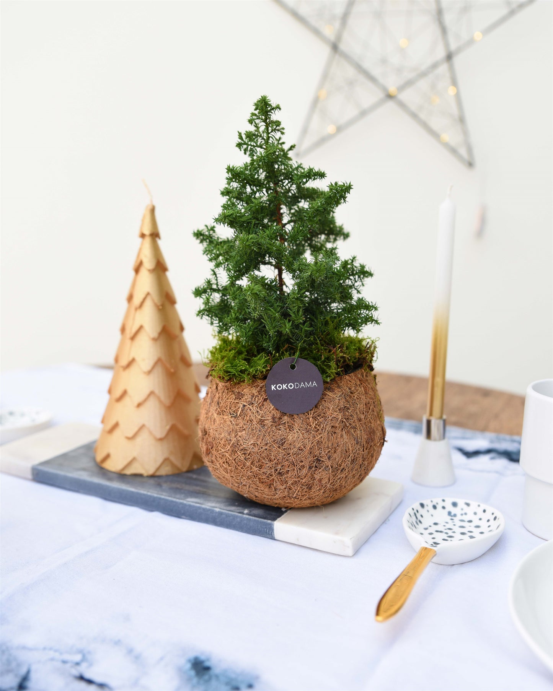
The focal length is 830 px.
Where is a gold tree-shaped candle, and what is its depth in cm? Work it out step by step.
Position in the image: (150, 378)
Opposite edges: (150, 204), (150, 473)
Span in the image = 473 - 204 = 269 px
True span ~ 21.1 cm
Distance = focal length * true span / span in the image = 830 * 21.1 / 269 = 65.1 cm
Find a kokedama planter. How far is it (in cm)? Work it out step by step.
Position in the image: (293, 441)
Opposite edges: (200, 445), (384, 435)
Span in the image = sqrt((384 - 200)**2 + (445 - 435)**2) = 184 px
True span ~ 12.2 cm
Distance = focal length * true span / span in the image = 830 * 12.2 / 184 = 55.0 cm
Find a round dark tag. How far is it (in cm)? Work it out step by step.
Position in the image: (294, 386)
Opposite edges: (265, 384), (322, 387)
Span in the image = sqrt((322 - 265)**2 + (387 - 384)**2) = 57 px
True span ~ 3.7 cm
Distance = focal length * true span / span in the image = 830 * 3.7 / 57 = 53.9 cm
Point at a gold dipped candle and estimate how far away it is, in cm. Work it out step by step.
Position in the image: (441, 309)
Opposite edges: (435, 417), (449, 189)
Span in the image = sqrt((449 - 435)**2 + (417 - 189)**2) = 228 px
True span ~ 17.4 cm
Distance = focal length * true span / span in the image = 830 * 17.4 / 228 = 63.3 cm
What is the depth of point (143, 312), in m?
0.649
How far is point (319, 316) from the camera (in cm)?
57.1
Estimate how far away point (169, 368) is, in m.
0.649
